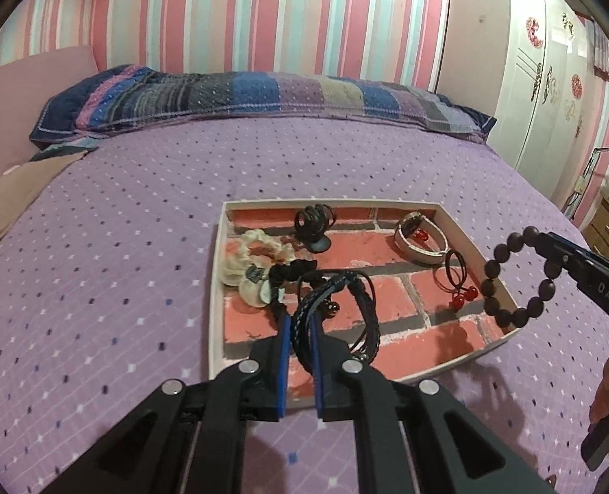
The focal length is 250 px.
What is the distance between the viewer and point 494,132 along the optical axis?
3.269ft

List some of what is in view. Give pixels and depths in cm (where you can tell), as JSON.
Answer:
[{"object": "white wardrobe", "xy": [542, 88]}, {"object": "white tray", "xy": [215, 270], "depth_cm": 22.2}, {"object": "cream scrunchie", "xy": [249, 266], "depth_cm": 24.2}, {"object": "striped pillow", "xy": [257, 95], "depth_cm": 76.0}, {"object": "pale bangle", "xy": [420, 238]}, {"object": "bead bracelet", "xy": [518, 279]}]

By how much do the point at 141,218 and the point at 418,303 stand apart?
39.9 centimetres

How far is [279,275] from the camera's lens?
0.768 feet

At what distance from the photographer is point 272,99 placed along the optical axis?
2.536 ft

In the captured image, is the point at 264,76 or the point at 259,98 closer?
the point at 259,98

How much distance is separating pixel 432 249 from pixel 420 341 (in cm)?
15.8

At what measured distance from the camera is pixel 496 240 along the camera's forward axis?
37.6cm

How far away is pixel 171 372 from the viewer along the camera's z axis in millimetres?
173

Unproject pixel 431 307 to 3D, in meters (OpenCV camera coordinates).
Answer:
(0.144, 0.068, 0.253)

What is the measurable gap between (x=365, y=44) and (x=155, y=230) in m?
1.603

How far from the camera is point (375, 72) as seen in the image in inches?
50.42

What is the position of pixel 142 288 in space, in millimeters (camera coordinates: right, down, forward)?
(-180, 45, 234)

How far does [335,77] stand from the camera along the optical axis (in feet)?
3.821

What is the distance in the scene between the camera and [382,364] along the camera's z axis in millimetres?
200

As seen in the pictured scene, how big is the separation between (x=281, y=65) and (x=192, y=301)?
1482mm

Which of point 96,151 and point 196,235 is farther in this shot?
point 96,151

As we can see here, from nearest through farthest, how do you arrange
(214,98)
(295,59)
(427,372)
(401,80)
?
(427,372) → (214,98) → (295,59) → (401,80)
